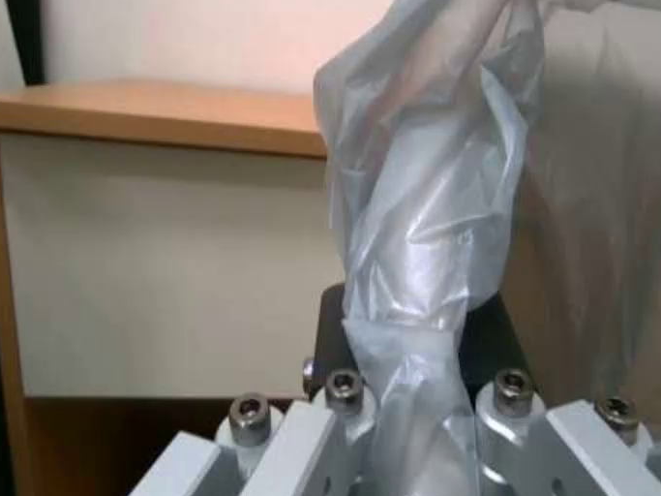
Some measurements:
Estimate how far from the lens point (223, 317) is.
35 centimeters
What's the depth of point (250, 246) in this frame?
34 centimeters
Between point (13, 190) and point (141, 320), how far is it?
10 centimeters
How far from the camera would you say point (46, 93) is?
35 centimeters
